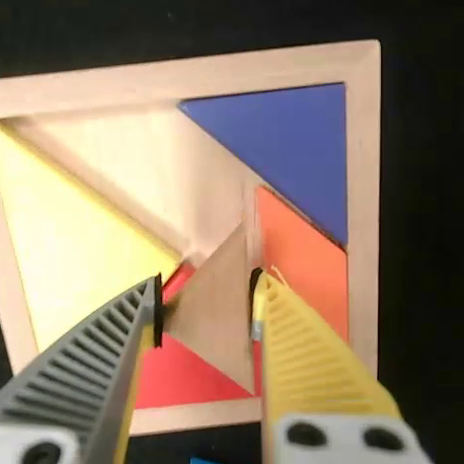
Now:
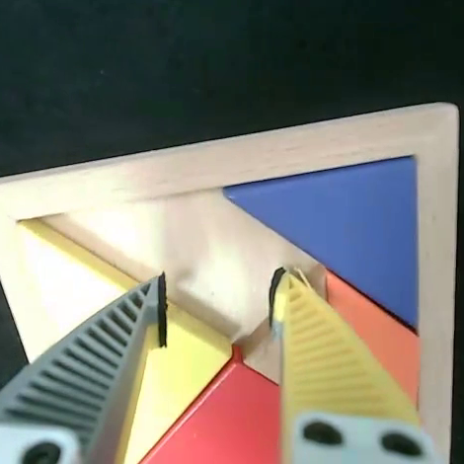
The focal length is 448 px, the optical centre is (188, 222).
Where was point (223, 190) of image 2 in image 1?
[178, 102]
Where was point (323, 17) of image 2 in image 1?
out of view
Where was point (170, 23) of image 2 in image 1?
out of view
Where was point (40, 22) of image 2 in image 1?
out of view
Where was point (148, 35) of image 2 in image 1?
out of view
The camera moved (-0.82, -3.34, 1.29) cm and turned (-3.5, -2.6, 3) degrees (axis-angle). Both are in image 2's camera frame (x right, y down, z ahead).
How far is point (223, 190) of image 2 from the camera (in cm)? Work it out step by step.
Same point in image 1: (178, 102)
Lens distortion: small
Without the rotation = (178, 102) rotated by (3.5, 2.6, -3) degrees = (191, 72)
Parallax in y = 72 - 190 = -118 px
Pixels from centre = 72 - 222 = -150 px
Depth = (focal length * move down - pixels from centre * move ahead) / parallax = (448 * (-3.34) - (-150) * 1.29) / (-118) = (-1496.32 - (-193.5)) / (-118) = -1302.82 / (-118) = 11.0 cm
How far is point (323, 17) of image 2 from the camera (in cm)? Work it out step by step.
Same point in image 1: out of view, so can't triangulate
Estimated depth ~ 10.5 cm
